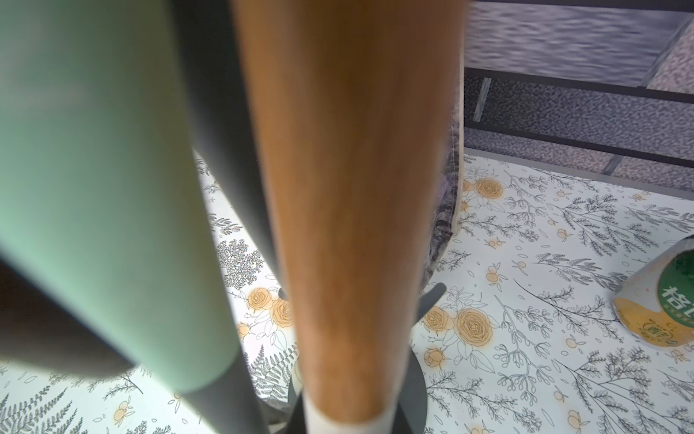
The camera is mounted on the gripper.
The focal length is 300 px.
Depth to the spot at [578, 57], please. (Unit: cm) 39.0 centimeters.
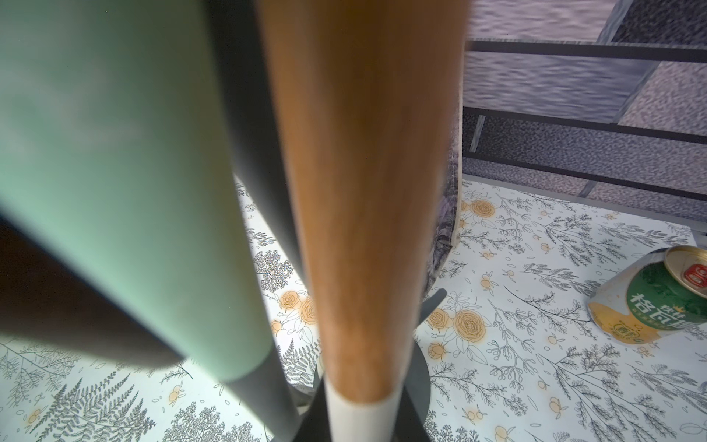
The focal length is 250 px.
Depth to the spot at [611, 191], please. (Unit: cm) 44.3 centimeters.
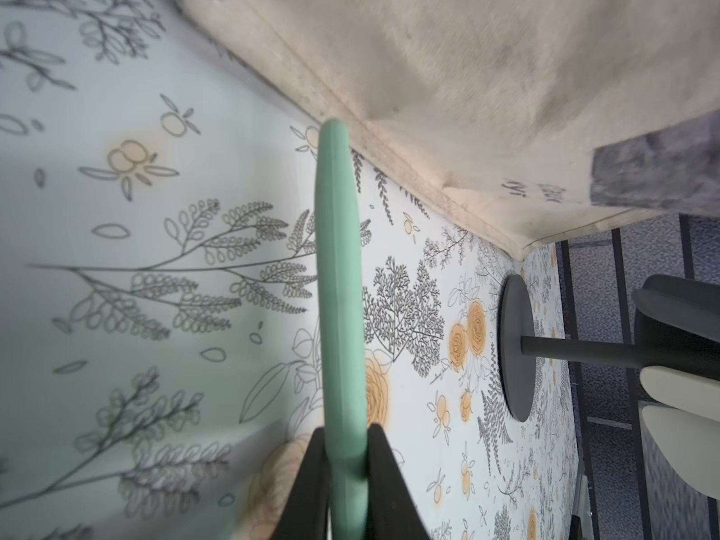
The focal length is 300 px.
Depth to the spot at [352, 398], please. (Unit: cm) 7.1 centimeters.
